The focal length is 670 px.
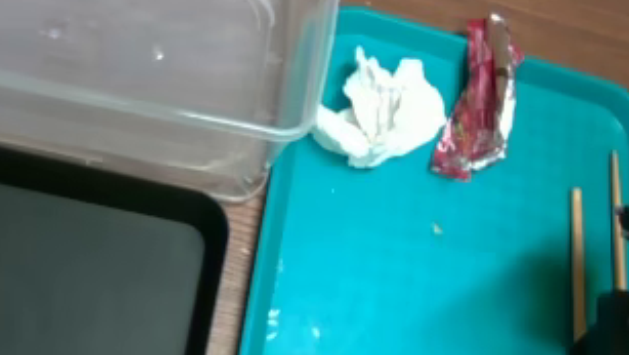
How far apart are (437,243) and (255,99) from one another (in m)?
0.165

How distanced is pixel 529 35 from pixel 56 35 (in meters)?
0.374

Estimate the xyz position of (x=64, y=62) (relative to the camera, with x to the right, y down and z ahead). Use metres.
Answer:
(-0.168, -0.076, 0.452)

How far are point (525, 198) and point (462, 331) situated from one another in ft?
0.393

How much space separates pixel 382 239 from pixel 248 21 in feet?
0.612

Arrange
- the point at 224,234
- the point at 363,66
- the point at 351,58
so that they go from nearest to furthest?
the point at 224,234 → the point at 363,66 → the point at 351,58

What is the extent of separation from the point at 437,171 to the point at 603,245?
0.145 metres

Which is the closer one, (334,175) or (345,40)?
(334,175)

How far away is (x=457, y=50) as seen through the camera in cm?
53.1

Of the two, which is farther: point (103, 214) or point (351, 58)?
point (351, 58)

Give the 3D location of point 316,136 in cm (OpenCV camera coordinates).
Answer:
(0.1, -2.8, 47.1)

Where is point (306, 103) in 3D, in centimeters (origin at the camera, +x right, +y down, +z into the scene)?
(-0.5, -4.0, 37.2)

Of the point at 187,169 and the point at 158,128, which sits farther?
the point at 187,169

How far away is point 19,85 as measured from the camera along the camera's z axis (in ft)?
1.105

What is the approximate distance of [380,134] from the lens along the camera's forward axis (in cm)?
46.5

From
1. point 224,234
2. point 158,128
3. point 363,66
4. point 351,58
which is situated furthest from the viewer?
point 351,58

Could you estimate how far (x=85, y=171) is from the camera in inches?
15.89

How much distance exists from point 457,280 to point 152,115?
0.245 metres

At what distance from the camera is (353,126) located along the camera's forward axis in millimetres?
463

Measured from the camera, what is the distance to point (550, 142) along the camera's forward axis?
1.753 feet

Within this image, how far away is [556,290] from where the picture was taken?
0.488 m

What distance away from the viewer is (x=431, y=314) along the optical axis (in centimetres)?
45.6

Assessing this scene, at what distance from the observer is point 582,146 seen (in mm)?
541
